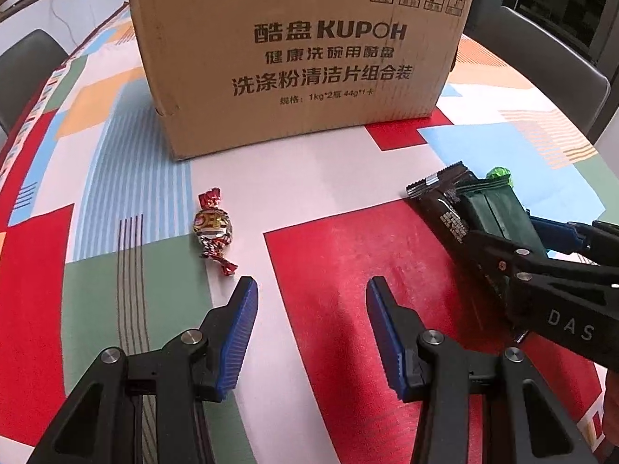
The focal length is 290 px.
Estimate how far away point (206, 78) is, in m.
0.150
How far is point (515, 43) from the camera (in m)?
0.449
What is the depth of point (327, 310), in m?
0.143
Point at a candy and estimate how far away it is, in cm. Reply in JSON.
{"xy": [213, 227], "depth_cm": 15.2}
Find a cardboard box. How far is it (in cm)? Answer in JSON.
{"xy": [264, 36], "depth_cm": 14.1}
